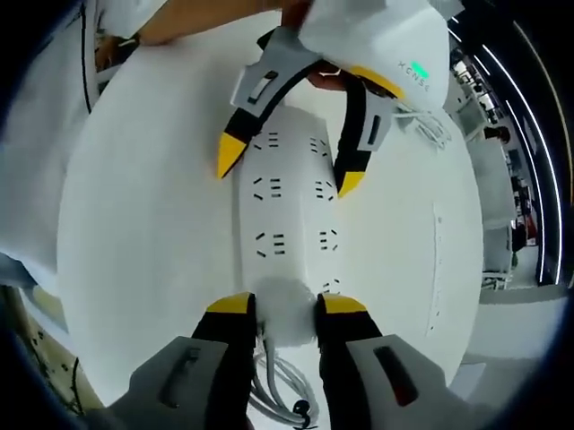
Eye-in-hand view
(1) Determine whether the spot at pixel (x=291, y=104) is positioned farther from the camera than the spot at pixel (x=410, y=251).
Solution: Nope.
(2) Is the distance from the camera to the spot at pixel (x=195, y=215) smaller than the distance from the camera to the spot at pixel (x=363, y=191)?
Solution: Yep.
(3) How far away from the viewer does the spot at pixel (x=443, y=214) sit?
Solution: The spot at pixel (x=443, y=214) sits about 30.6 cm away.
